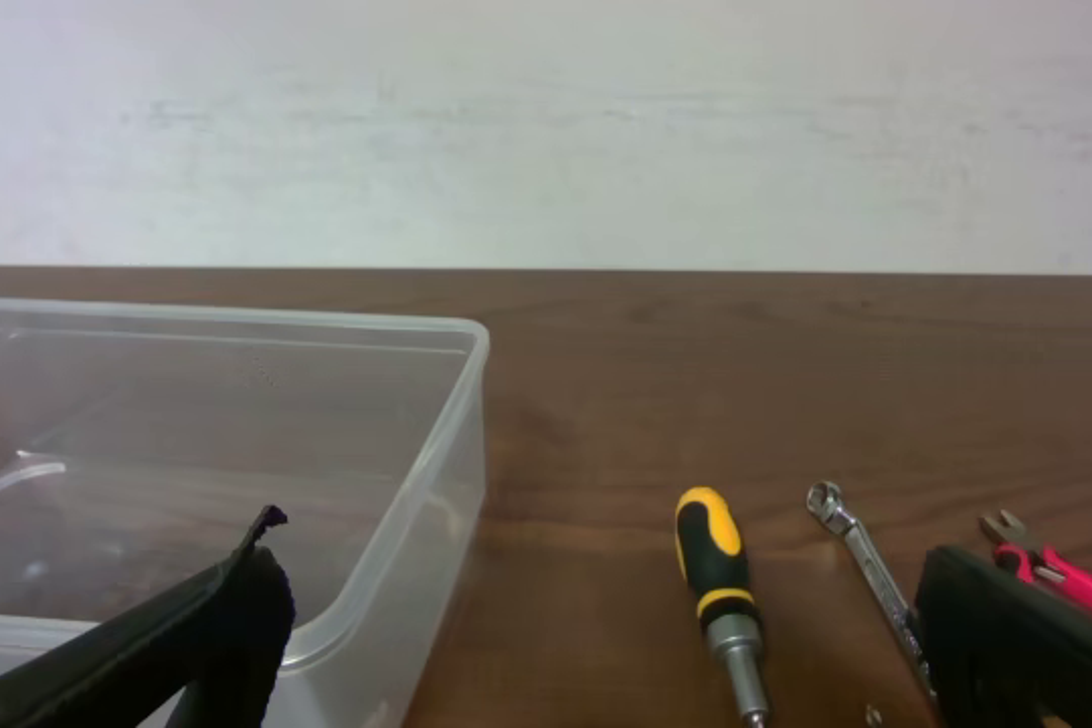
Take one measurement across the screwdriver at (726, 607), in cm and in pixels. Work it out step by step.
True size ~ 2.3 cm
Edge pixels: (697, 615), (752, 600)
Size in the image = sqrt((752 - 697)**2 + (615 - 600)**2) = 57 px
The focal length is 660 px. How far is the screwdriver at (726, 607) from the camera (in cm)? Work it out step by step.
Depth = focal length * true size / size in the image = 660 * 2.3 / 57 = 26.6 cm
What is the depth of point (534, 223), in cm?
60.0
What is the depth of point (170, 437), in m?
0.330
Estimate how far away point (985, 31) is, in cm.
50.0
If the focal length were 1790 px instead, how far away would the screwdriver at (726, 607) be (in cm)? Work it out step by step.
Depth = focal length * true size / size in the image = 1790 * 2.3 / 57 = 72.2 cm
